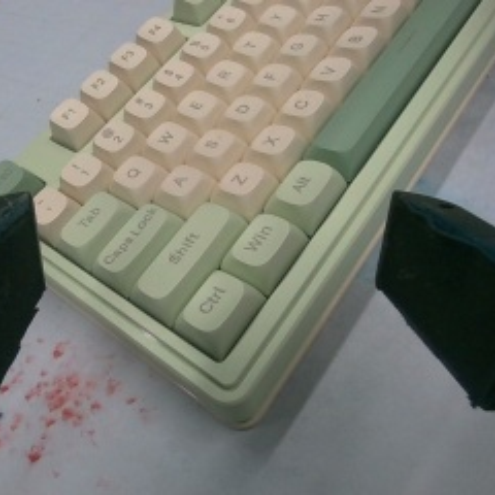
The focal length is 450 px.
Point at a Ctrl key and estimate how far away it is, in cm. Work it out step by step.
Position in the image: (215, 316)
Endpoints: (195, 346), (240, 283)
Size in pixels = sqrt((240 - 195)^2 + (346 - 283)^2) = 77 px
Actual size: about 2.1 cm
Distance from the camera = focal length * actual size / size in pixels = 450 * 2.1 / 77 = 12.3 cm
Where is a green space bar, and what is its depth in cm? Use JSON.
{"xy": [347, 139], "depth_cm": 14.4}
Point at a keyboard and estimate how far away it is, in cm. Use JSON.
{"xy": [221, 157], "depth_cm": 15.5}
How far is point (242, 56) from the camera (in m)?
0.182
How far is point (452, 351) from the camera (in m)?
0.081
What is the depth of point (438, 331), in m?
0.084
